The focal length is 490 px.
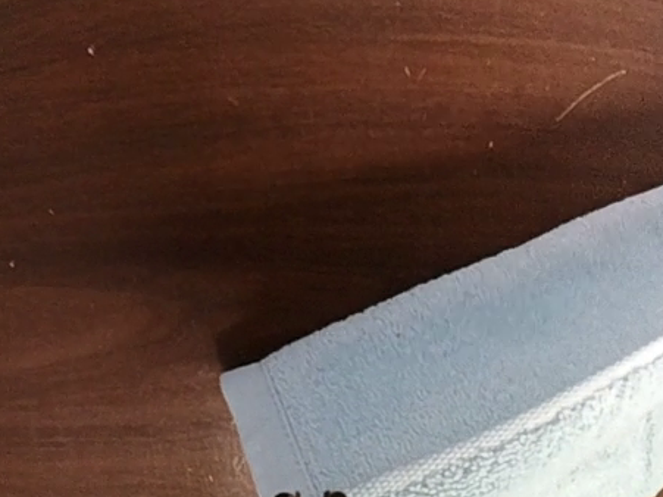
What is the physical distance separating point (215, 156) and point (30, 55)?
0.283 feet

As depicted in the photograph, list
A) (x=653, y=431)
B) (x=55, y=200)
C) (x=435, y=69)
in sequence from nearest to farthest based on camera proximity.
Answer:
1. (x=55, y=200)
2. (x=435, y=69)
3. (x=653, y=431)

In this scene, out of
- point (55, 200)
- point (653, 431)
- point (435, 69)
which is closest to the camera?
point (55, 200)

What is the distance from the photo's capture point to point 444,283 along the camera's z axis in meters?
0.189

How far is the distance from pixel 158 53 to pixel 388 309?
0.129m

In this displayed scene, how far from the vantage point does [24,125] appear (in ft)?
0.519

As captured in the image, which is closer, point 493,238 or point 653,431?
point 493,238

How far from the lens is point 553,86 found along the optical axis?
19.7 centimetres

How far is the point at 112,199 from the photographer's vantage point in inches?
6.59

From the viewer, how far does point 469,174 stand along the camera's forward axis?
0.630 feet

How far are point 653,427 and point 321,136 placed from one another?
0.226 m

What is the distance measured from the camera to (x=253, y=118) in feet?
0.573

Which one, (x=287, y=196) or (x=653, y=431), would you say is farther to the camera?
(x=653, y=431)

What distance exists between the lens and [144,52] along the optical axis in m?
0.165

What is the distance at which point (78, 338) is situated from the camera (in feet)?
0.553

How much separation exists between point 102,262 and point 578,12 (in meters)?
0.235

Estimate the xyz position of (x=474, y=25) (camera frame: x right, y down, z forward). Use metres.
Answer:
(0.060, -0.093, 0.188)

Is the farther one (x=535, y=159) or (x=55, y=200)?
(x=535, y=159)

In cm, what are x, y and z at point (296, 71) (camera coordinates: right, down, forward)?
(-1.3, -6.6, 17.6)

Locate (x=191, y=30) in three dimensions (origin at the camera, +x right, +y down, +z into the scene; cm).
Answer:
(-5.1, -8.2, 16.7)

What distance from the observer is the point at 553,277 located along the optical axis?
183 millimetres

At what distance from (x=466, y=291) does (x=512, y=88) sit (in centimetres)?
8.8

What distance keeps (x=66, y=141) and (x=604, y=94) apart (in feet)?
0.764
